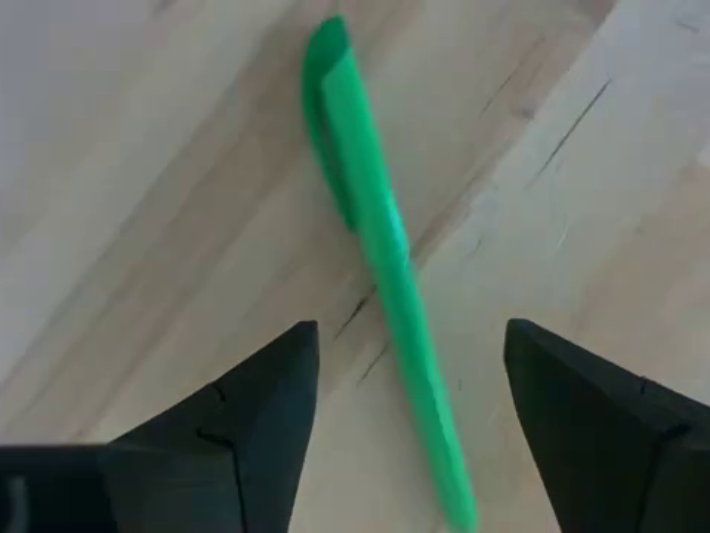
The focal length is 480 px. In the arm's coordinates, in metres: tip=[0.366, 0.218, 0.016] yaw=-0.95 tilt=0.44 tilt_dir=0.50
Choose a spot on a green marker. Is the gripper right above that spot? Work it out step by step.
Green marker: pixel (380, 252)
Where the gripper would land: (413, 341)
Gap right in the image: about -0.009 m
Gap up in the image: about 0.024 m
Image right, in the arm's axes = (cos(yaw), sin(yaw)) = (cos(-0.95), sin(-0.95)) = (0.582, -0.813)
Image up, in the arm's axes = (-sin(yaw), cos(yaw)) = (0.813, 0.582)
Move = gap right * image right + gap up * image up = -0.009 * (0.582, -0.813) + 0.024 * (0.813, 0.582) = (0.014, 0.021) m
Target = tip + move = (0.366, 0.218) + (0.014, 0.021) = (0.380, 0.239) m
Length of the move = sqrt(0.014^2 + 0.021^2) = 0.025 m
Lined up (within 0.02 m)? 0.025 >= 0.02, so no
